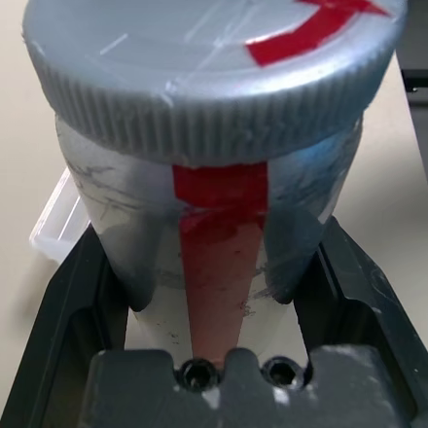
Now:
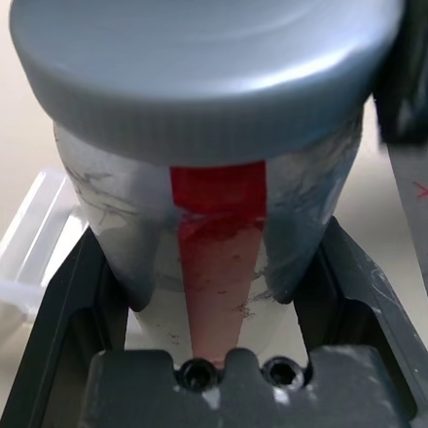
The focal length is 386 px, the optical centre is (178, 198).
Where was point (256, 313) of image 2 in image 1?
on the gripper
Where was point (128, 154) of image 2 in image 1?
on the gripper
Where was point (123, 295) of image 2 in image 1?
on the gripper
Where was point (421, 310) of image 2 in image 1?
out of view
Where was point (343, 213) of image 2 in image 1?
[372, 193]
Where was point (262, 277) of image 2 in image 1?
on the gripper
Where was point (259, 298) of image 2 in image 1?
on the gripper
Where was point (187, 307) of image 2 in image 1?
on the gripper
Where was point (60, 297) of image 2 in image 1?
on the gripper
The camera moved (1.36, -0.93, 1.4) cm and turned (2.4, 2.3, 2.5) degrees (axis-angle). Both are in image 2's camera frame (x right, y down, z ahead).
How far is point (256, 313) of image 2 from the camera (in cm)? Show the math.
Same point in image 1: it moves with the camera, so can't triangulate
Depth by eye ≈ 8.8 cm
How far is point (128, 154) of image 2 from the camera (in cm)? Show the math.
Same point in image 1: it moves with the camera, so can't triangulate
Depth by eye ≈ 5.1 cm
